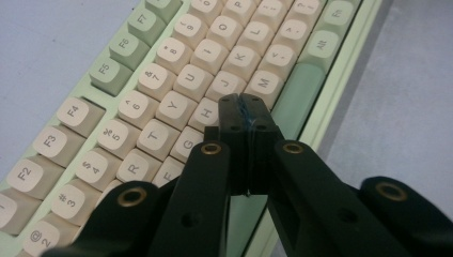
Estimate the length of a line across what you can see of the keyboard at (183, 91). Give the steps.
True size ≈ 21.4 cm
Opposite edges: (24, 153), (374, 18)
Size in pixels = √((374 − 24)² + (153 − 18)²) = 375 px
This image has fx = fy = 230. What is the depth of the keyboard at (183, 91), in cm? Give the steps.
Distance from the camera = focal length × true size / size in pixels = 230 × 21.4 / 375 = 13.1 cm
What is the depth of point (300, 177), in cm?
6.5
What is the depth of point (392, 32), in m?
0.157
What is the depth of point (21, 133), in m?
0.170
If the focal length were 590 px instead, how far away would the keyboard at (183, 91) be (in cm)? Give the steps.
Distance from the camera = focal length × true size / size in pixels = 590 × 21.4 / 375 = 33.7 cm
